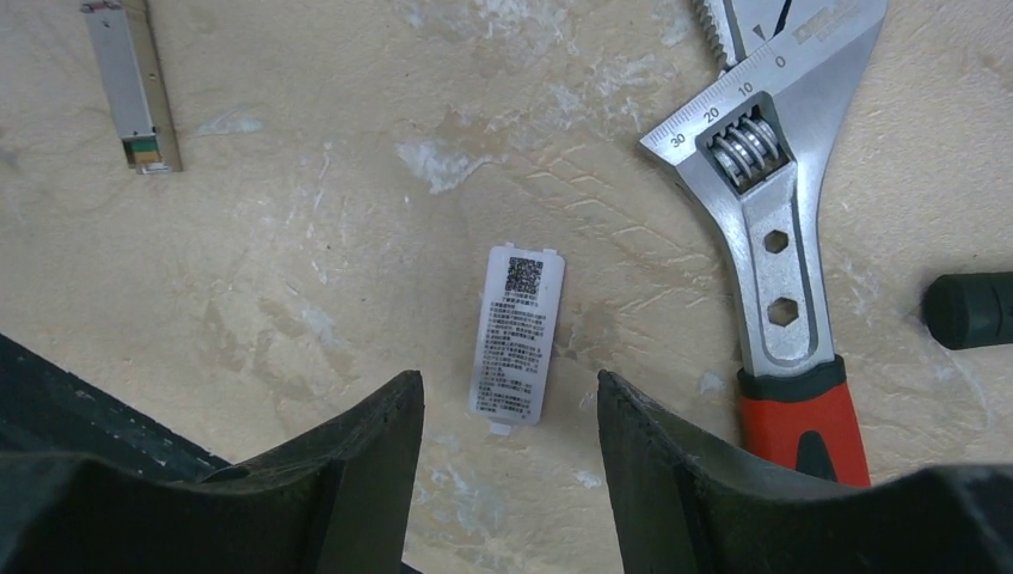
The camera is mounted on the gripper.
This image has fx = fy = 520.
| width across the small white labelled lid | 2.4cm. |
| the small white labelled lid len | 6.0cm. |
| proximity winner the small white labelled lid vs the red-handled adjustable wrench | The red-handled adjustable wrench. |
